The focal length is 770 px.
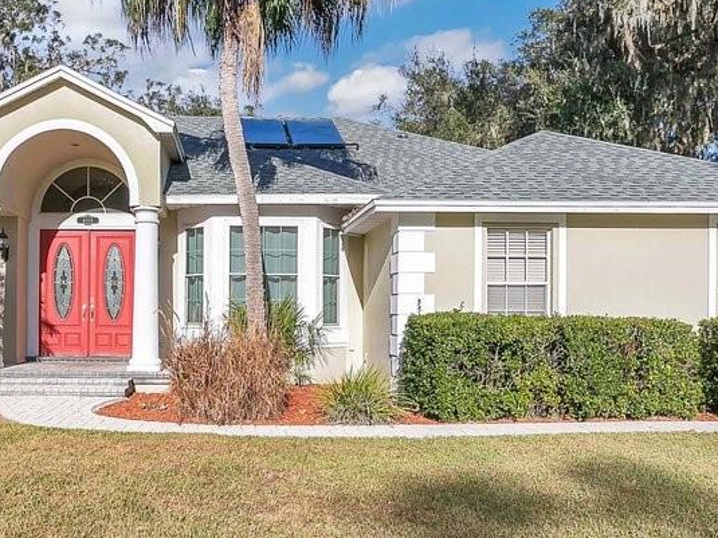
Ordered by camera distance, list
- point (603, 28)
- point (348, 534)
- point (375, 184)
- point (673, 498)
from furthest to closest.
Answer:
point (603, 28)
point (375, 184)
point (673, 498)
point (348, 534)

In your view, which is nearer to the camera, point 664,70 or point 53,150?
point 53,150

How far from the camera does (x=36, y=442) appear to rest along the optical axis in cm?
746

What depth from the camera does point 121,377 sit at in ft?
36.2

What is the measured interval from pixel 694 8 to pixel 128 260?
1163cm

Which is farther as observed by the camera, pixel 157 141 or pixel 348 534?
pixel 157 141

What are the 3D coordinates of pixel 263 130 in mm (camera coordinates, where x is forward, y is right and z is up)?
(15285, -1934, 2793)

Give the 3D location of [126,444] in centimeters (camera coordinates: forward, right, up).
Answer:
(749, -231, -175)

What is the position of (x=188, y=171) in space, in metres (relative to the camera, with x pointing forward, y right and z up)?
(12.69, -2.89, 1.66)

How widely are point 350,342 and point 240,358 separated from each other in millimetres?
3731

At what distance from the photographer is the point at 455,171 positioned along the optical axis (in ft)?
38.4

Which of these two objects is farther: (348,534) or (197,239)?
(197,239)

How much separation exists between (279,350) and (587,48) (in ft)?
39.4

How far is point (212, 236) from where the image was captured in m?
12.0

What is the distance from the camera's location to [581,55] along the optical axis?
60.6ft

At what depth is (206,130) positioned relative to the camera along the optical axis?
15509 mm

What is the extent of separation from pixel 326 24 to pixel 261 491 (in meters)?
7.14

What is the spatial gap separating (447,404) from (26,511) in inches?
210

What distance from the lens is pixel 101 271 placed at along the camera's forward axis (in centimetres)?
1272

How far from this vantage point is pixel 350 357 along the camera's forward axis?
41.3 feet

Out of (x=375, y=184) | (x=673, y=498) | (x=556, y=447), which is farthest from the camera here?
(x=375, y=184)

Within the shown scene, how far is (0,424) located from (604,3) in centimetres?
1423

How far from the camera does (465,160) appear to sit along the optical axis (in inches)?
562
